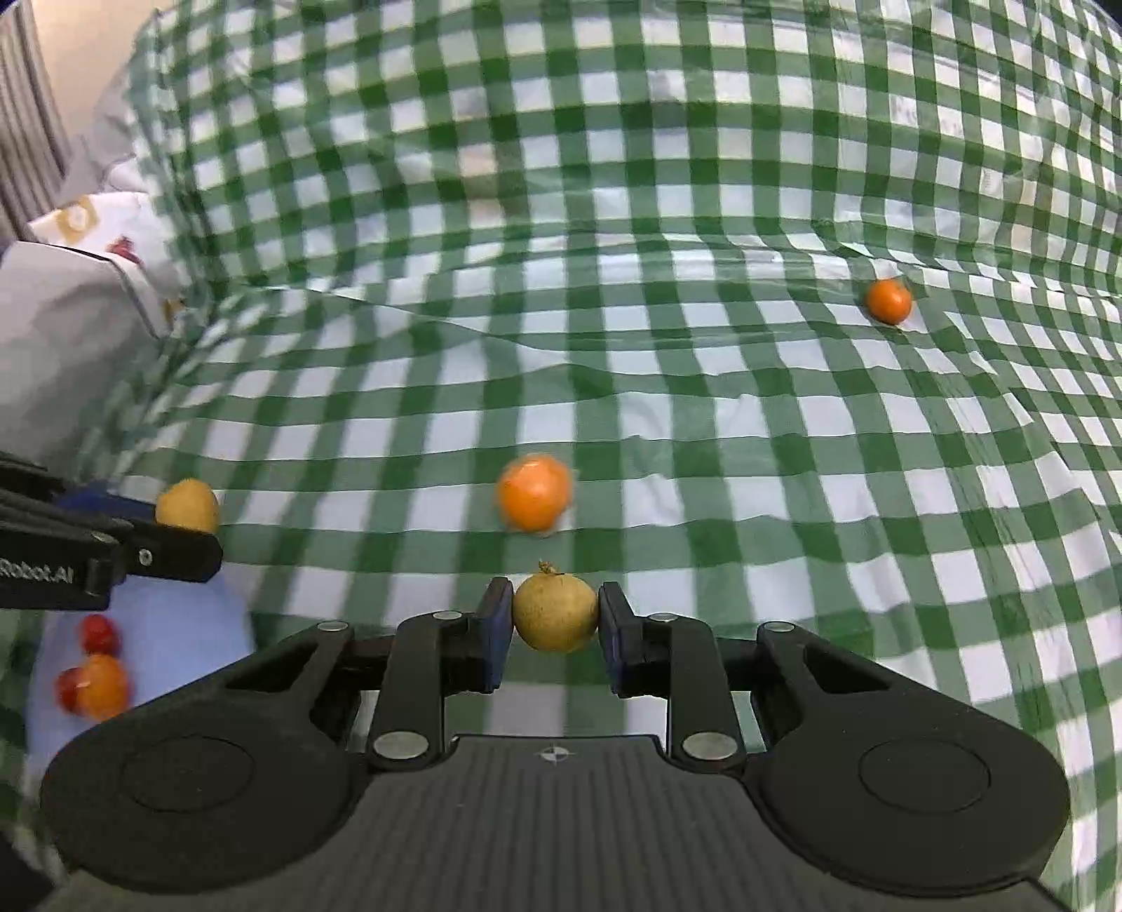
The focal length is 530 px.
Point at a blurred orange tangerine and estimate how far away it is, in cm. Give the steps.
Pixel: (534, 492)
Endpoints: (534, 453), (534, 533)
Span in pixels = 533 - 453 = 80 px
Physical span ~ 4.0 cm
Depth = focal length * physical span / span in pixels = 530 * 4.0 / 80 = 26.5 cm
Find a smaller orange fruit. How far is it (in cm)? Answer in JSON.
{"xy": [889, 301], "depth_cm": 33.8}
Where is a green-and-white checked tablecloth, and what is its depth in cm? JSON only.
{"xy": [701, 436], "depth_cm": 29.4}
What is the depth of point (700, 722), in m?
0.062
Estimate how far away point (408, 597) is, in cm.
25.4
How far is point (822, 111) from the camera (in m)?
0.356
